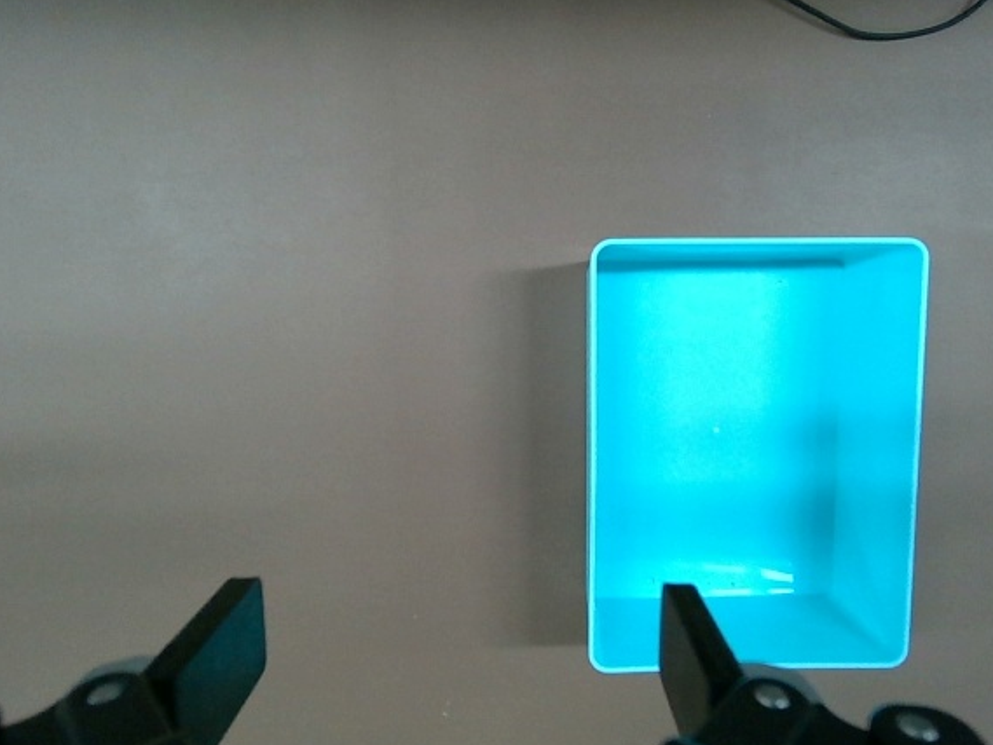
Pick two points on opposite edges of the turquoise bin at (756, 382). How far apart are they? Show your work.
True size ≈ 25.5 cm
Opposite edges: (588, 455), (917, 455)
Size in pixels = 917 - 588 = 329 px
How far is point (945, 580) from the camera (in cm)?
60.3
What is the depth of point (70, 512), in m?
0.59
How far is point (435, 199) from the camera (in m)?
0.57
